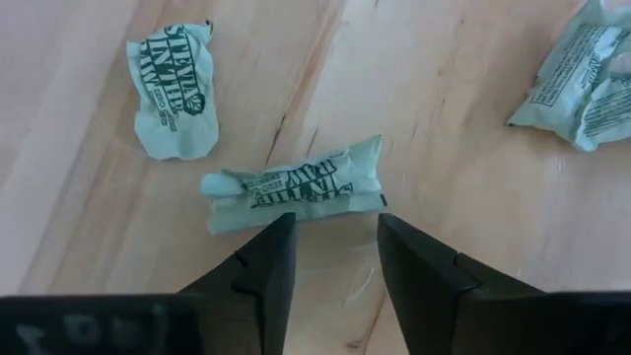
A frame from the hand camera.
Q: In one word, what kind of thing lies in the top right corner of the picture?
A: Sachet
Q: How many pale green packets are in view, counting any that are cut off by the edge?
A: Three packets
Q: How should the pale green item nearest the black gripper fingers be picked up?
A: Pinch it gently between the fingers so that the thin wrapper doesn't tear.
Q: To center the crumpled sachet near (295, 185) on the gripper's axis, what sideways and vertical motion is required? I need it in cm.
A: left 1.7 and up 1.6
